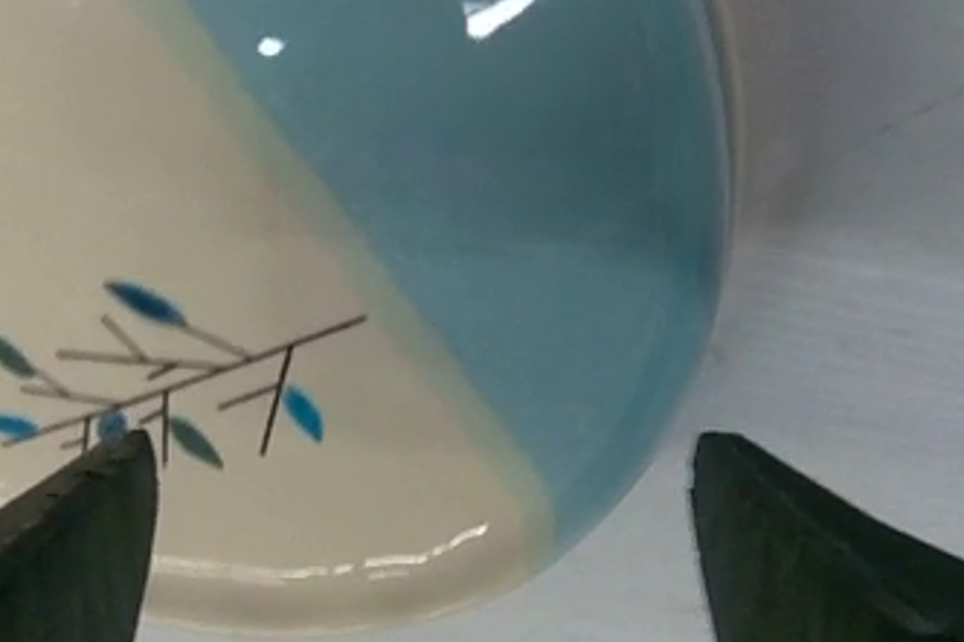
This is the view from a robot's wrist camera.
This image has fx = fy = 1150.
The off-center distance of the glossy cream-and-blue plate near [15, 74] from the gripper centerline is 6.6 cm left.
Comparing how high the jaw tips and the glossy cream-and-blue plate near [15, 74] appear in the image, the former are lower.
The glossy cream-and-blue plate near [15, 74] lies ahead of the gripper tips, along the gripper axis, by 6.9 cm.
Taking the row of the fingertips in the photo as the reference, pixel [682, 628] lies below it.
